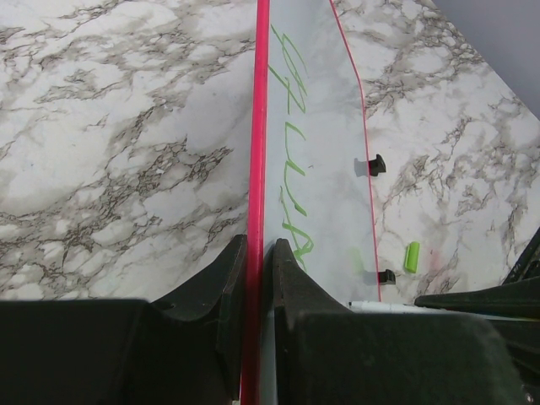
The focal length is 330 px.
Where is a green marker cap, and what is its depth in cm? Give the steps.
Position in the image: (412, 256)
Endpoints: (409, 273), (413, 242)
Span in pixels = sqrt((413 - 409)^2 + (273 - 242)^2) = 31 px
Physical span ≈ 4.1 cm
Depth = focal length * physical span / span in pixels = 330 * 4.1 / 31 = 43.6 cm
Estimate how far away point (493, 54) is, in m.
0.641
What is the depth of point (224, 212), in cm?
37.9
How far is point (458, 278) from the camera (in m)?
0.449
